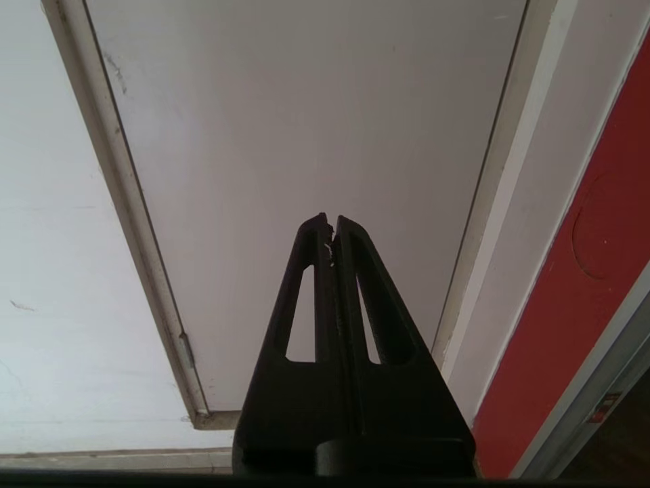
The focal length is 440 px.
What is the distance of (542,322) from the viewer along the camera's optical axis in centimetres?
71.3

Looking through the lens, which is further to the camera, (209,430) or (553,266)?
(209,430)

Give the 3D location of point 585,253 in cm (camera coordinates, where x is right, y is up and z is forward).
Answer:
(34.3, -1.3, 60.8)

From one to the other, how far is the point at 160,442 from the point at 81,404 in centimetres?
22.1

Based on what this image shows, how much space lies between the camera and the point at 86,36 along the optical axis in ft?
1.571

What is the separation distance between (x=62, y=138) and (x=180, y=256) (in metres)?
0.243

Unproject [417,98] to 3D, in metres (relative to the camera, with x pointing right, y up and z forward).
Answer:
(0.114, 0.182, 0.563)

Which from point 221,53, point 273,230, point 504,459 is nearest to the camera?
point 221,53

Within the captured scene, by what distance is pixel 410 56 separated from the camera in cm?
53.0

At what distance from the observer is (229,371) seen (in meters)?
0.891

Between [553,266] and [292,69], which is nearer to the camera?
[292,69]

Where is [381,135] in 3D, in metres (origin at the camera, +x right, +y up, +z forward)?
(0.073, 0.143, 0.590)

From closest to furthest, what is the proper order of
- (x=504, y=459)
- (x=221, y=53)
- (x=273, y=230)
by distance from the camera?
(x=221, y=53) → (x=273, y=230) → (x=504, y=459)

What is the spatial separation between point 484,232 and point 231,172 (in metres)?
0.396

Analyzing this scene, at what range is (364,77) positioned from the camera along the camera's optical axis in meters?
0.540

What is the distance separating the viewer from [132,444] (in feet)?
3.345

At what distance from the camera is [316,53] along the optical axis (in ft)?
1.698

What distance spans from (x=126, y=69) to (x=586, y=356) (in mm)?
691

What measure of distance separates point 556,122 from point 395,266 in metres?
0.308

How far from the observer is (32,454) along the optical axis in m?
1.027

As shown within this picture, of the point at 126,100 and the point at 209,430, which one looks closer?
the point at 126,100

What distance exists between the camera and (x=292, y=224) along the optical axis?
0.669 metres

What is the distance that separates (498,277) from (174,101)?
0.549 m
